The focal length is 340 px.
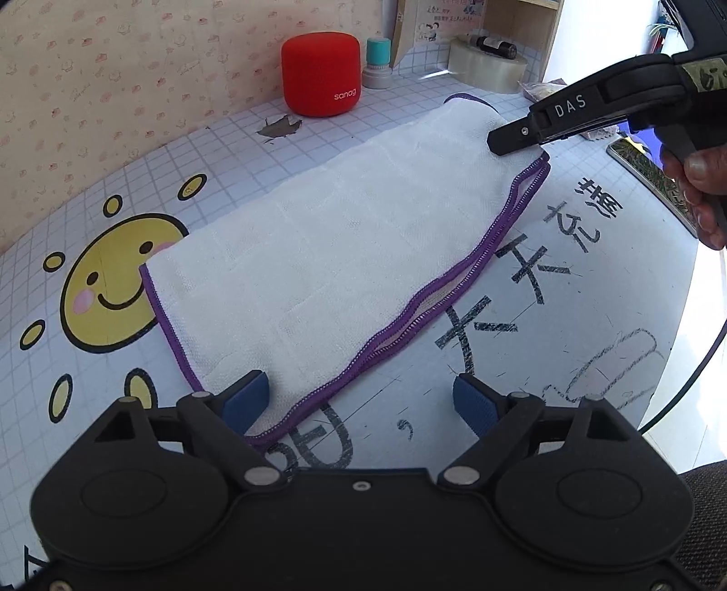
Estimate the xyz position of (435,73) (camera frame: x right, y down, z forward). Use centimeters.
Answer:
(10.2, -30.9, 38.5)

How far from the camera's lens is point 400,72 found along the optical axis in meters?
0.372

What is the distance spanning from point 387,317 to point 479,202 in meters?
0.101

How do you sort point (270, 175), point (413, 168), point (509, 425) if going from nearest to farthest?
point (509, 425) < point (413, 168) < point (270, 175)

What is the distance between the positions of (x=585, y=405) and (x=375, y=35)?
1.446 feet

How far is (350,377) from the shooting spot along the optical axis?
157 millimetres

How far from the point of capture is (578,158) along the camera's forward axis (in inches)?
11.44

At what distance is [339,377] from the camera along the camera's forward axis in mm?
157

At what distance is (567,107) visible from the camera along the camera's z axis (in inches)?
4.43

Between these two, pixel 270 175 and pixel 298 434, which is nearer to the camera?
pixel 298 434

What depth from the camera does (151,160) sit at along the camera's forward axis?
268mm

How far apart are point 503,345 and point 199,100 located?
348mm

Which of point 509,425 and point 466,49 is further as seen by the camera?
point 466,49

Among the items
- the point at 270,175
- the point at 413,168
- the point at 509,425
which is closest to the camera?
the point at 509,425

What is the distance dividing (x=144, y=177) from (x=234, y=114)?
12.4cm

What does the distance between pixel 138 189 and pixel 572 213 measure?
37.8 cm

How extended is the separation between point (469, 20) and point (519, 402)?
52.2cm

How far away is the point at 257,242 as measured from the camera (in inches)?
7.80

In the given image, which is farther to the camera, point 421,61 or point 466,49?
point 421,61

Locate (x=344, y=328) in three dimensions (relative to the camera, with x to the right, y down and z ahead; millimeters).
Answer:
(-8, 15, 169)

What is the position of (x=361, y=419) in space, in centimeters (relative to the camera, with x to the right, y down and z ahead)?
(0.0, 5.8, 15.3)

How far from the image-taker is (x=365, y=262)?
0.618 feet

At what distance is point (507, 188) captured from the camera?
200 mm
